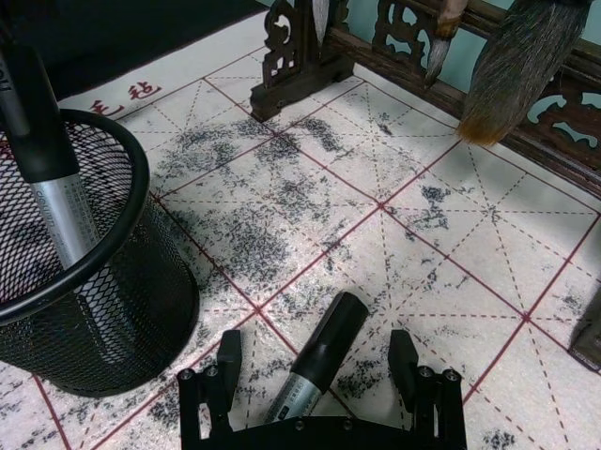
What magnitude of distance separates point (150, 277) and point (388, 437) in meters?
0.097

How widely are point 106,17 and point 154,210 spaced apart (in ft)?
1.139

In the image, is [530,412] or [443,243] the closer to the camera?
[530,412]

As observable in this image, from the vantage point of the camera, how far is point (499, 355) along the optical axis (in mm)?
180

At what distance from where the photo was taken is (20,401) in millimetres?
169

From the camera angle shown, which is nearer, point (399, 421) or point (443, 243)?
point (399, 421)

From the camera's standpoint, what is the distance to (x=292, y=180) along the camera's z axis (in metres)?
0.246

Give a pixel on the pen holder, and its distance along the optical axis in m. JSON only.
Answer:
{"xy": [114, 324], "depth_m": 0.130}

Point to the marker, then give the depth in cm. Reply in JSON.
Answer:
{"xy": [321, 354], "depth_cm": 16.5}

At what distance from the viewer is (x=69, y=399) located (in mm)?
169

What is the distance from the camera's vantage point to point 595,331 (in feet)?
0.558

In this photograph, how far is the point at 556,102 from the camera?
171 millimetres

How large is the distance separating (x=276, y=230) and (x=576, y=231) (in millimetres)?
182

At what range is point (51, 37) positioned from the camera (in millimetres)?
358

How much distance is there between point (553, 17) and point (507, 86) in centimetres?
2.7

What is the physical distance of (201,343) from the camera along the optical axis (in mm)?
184

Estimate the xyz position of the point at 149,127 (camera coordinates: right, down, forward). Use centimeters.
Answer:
(-11.2, -7.5, 27.9)

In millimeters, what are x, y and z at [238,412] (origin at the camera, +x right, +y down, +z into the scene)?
(-27, 85, 166)

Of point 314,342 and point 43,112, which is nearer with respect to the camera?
point 43,112
